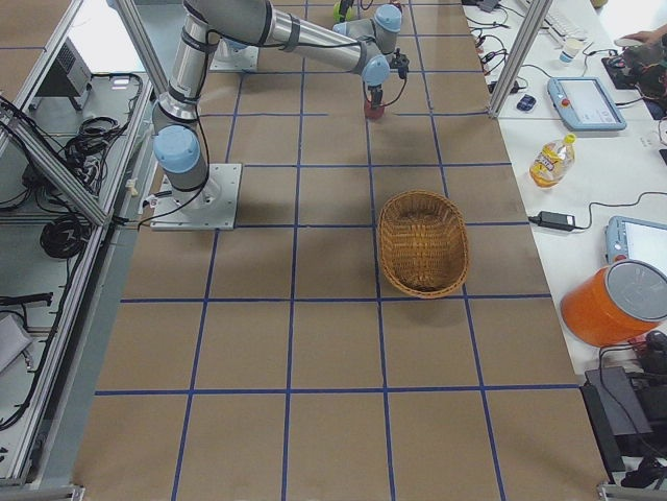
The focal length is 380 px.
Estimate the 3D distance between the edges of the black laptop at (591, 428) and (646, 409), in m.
0.135
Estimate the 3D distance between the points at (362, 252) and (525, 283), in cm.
46.7
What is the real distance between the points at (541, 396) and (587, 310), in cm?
25.7
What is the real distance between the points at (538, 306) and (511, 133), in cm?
74.1
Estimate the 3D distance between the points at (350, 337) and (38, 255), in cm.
172.3
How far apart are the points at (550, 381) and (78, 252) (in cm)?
202.1
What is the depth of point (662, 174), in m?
1.364
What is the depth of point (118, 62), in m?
2.811
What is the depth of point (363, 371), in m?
0.966
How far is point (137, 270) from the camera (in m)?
1.112
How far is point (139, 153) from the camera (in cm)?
232.5
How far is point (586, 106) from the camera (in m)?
1.515
